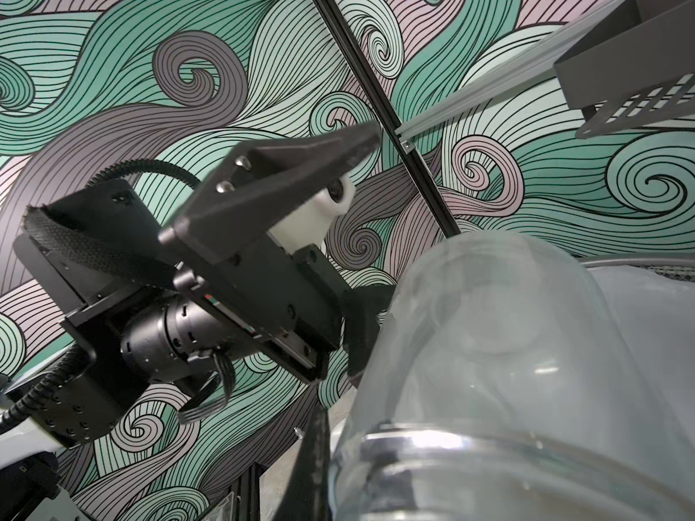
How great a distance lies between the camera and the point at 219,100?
60.7 centimetres

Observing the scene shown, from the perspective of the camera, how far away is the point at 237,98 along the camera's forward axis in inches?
24.34

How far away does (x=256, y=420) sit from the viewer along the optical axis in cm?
72.8

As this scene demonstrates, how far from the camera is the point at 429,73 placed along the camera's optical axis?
541 mm

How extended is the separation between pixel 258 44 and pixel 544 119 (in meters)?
0.563

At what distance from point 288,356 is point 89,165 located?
62.9 centimetres

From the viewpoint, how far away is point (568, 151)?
419 mm

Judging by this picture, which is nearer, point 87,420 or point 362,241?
point 87,420

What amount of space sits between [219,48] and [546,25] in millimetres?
574

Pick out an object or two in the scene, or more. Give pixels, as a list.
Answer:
- jar (513, 361)

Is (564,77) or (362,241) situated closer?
(564,77)

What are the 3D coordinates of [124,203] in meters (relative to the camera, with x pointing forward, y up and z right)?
(0.176, 0.032, -0.133)

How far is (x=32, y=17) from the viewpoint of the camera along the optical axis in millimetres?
501

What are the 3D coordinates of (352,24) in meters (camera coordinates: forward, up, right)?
(0.635, 0.481, 0.011)

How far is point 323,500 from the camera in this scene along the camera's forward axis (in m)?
0.061

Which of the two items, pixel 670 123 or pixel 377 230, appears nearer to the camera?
pixel 670 123

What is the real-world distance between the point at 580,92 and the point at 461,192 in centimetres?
46.4

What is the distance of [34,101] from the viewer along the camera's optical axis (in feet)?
1.696
